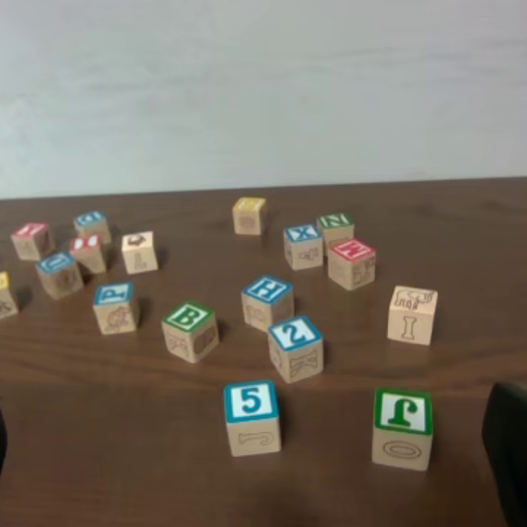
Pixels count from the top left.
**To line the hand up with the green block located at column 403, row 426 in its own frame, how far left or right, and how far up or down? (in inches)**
The in-plane displacement from the gripper axis to the green block located at column 403, row 426 amounts to 3.5 inches right and 4.4 inches down.

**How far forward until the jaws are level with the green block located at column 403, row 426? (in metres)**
Roughly 0.120 metres.

